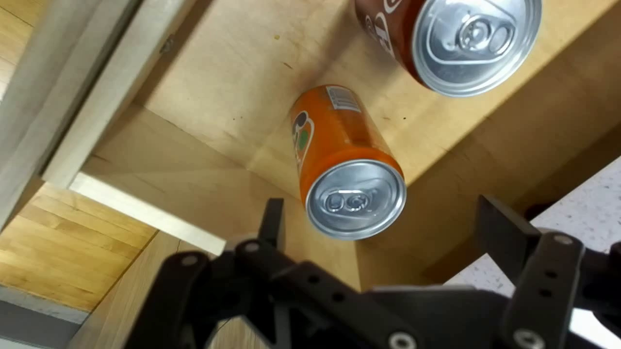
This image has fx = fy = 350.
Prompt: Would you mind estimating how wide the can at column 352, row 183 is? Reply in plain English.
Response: In reality, the can at column 352, row 183 is 2.0 in wide.

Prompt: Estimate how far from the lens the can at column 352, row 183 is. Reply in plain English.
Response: The distance from the camera to the can at column 352, row 183 is 7.1 in.

